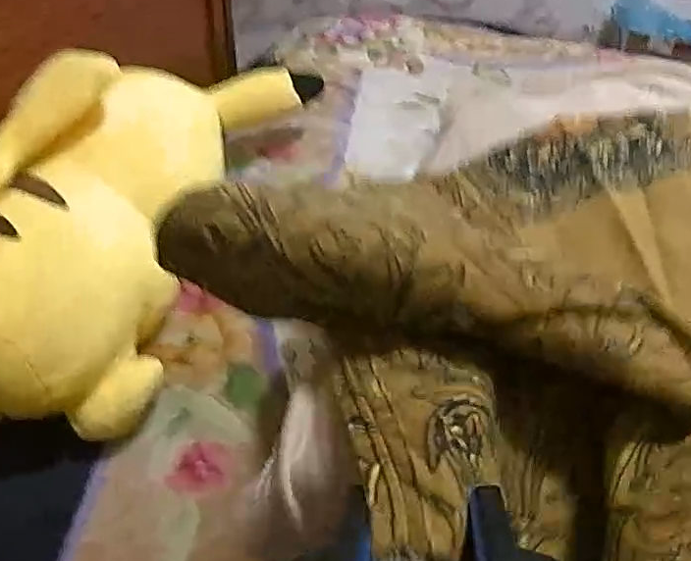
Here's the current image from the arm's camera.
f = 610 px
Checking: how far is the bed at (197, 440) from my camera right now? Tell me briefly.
I'd estimate 456mm.
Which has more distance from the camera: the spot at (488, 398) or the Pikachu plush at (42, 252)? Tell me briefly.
the Pikachu plush at (42, 252)
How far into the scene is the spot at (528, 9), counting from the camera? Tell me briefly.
It's 1780mm away.
